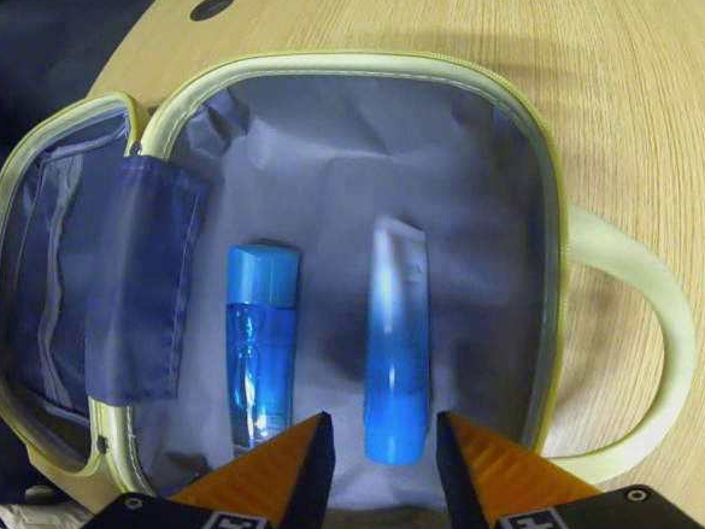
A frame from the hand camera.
From the viewpoint of this photo, point 140,481 is 16.5 centimeters away.
Along the camera's viewing axis, the pale yellow-rimmed soft suitcase at 445,70 is 15.6 centimeters out.
Measured from the camera, point 550,513 is 6.0 centimeters away.
The direct distance between the blue squeeze tube at 395,352 and the light wooden desk at 687,111 works out to 27.9 centimeters.
Measured point to point, the pale yellow-rimmed soft suitcase at 445,70 and the blue cap at 262,276 are 15.3 centimeters apart.
From the viewpoint of this photo, the light wooden desk at 687,111 is 17.7 centimeters away.
Of the pair the blue squeeze tube at 395,352 and the blue cap at 262,276, the one farther out is the blue cap.
